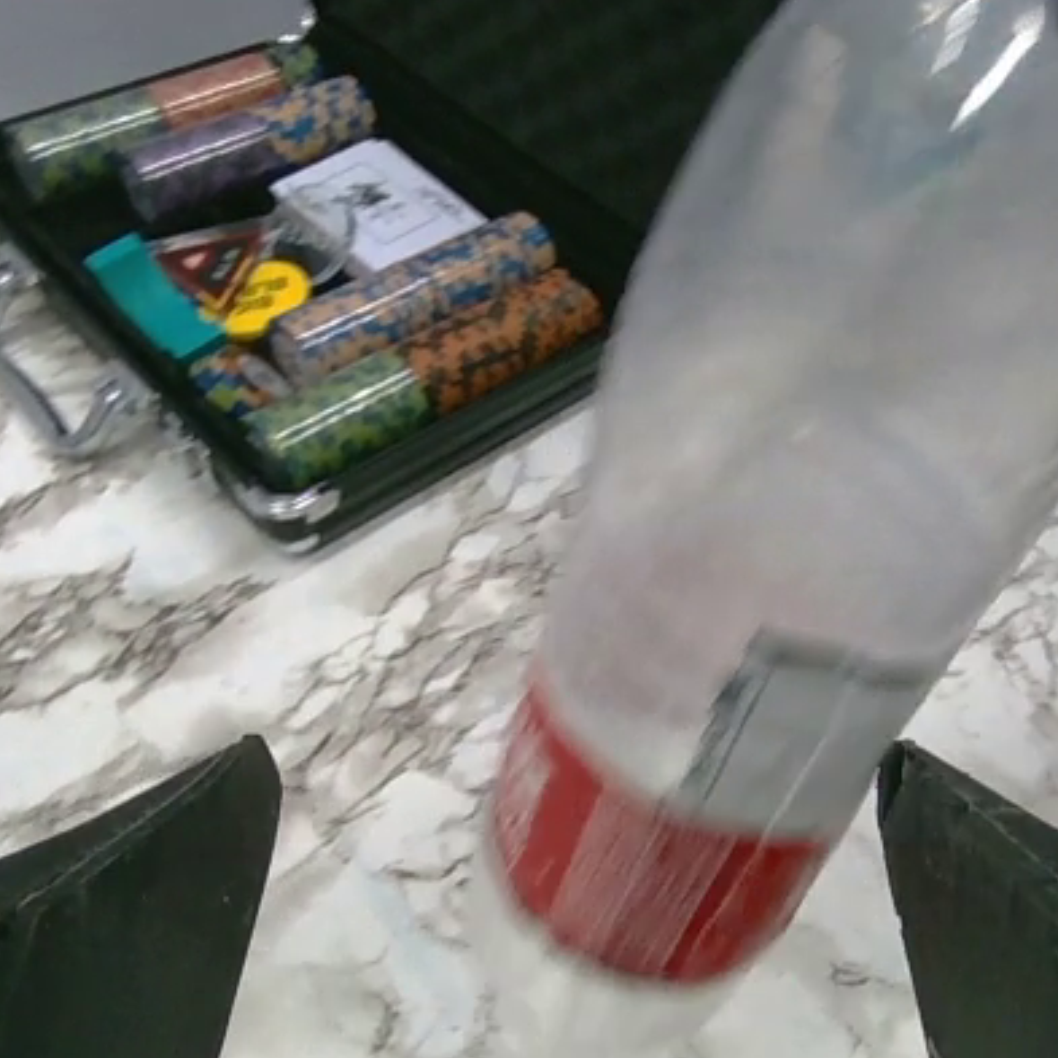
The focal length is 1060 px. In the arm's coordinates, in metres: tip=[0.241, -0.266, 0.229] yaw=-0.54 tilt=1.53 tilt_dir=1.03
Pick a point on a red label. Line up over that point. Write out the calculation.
Red label: pixel (658, 895)
Where the gripper would land: (575, 773)
Error right in the picture ~ 0.013 m
Error up in the picture ~ -0.012 m
Picture right, in the arm's axes = (cos(yaw), sin(yaw)) = (cos(-0.54), sin(-0.54)) = (0.858, -0.514)
Picture up, in the arm's axes = (-sin(yaw), cos(yaw)) = (0.514, 0.858)
Move = error right * picture right + error up * picture up = 0.013 * (0.858, -0.514) + (-0.012) * (0.514, 0.858) = (0.005, -0.017) m
New position = tip + move = (0.241, -0.266) + (0.005, -0.017) = (0.246, -0.283) m
Length of the move = sqrt(0.005**2 + (-0.017)**2) = 0.018 m
Already lined up (within 0.02 m)? 0.018 < 0.02, so yes
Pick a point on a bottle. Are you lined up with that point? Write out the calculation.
Bottle: pixel (903, 262)
Where the gripper would land: (575, 773)
Error right in the picture ~ 0.029 m
Error up in the picture ~ 0.024 m
Picture right, in the arm's axes = (cos(yaw), sin(yaw)) = (cos(-0.54), sin(-0.54)) = (0.858, -0.514)
Picture up, in the arm's axes = (-sin(yaw), cos(yaw)) = (0.514, 0.858)
Move = error right * picture right + error up * picture up = 0.029 * (0.858, -0.514) + 0.024 * (0.514, 0.858) = (0.037, 0.006) m
New position = tip + move = (0.241, -0.266) + (0.037, 0.006) = (0.278, -0.260) m
Length of the move = sqrt(0.037**2 + 0.006**2) = 0.037 m
Lined up (within 0.02 m)? 0.037 >= 0.02, so no
